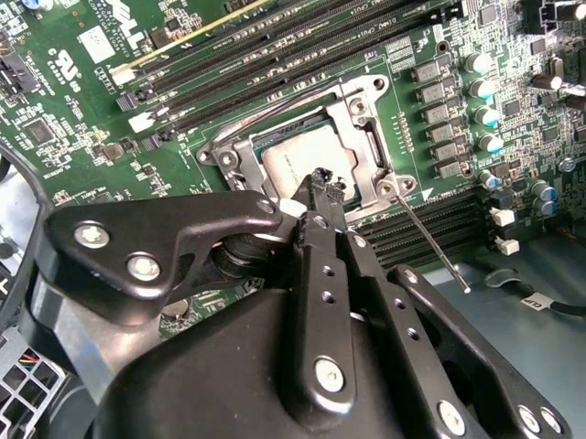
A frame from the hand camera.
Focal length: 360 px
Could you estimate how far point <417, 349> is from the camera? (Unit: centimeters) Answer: 8.0
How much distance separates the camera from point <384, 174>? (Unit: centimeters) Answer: 19.2
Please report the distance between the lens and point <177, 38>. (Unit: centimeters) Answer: 16.3
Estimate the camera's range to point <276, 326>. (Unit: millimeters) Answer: 79
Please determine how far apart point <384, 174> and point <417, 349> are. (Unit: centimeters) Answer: 12.5
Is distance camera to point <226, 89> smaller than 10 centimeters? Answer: no
